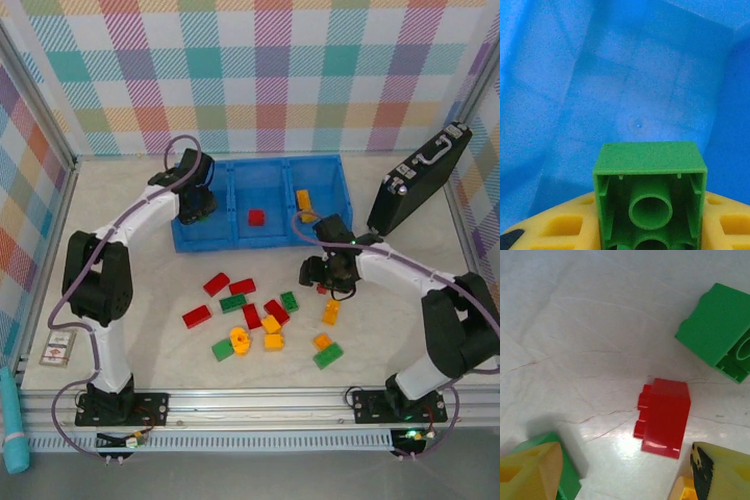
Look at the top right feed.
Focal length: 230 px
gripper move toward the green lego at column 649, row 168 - left 0 cm / up 3 cm / back 2 cm
